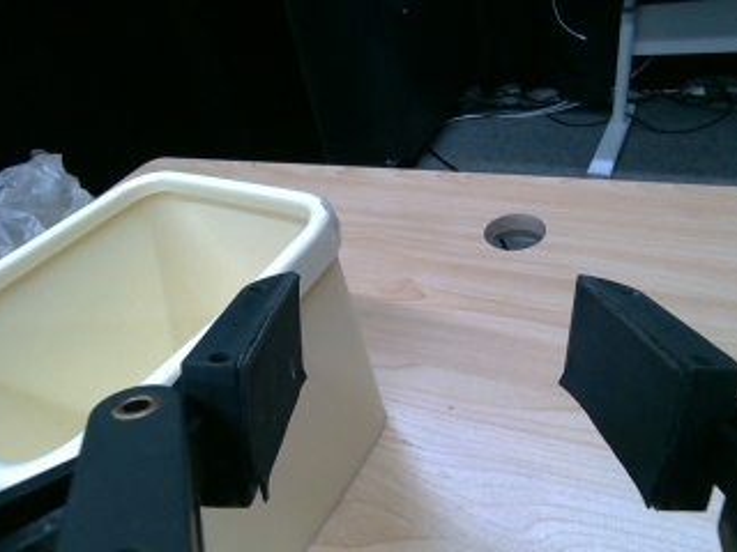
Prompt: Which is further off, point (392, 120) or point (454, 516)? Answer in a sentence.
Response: Point (392, 120) is deeper.

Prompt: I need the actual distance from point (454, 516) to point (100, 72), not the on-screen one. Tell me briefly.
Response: About 1.231 m apart.

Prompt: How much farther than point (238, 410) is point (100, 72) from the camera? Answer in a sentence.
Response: The gap is 1.064 m.

